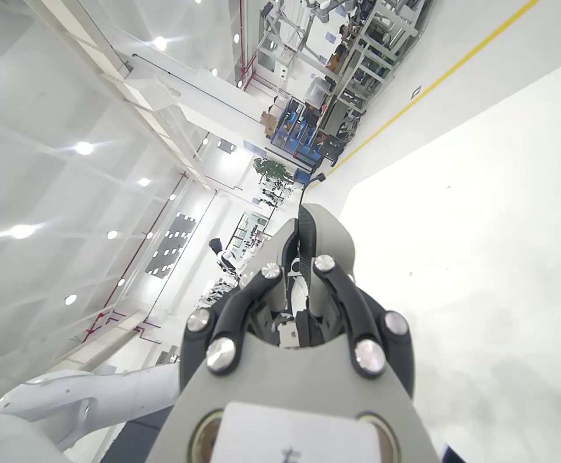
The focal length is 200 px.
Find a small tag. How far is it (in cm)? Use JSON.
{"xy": [254, 433], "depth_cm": 4.4}
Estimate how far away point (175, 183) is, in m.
7.240
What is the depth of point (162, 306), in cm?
652.9
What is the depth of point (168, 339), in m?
6.262
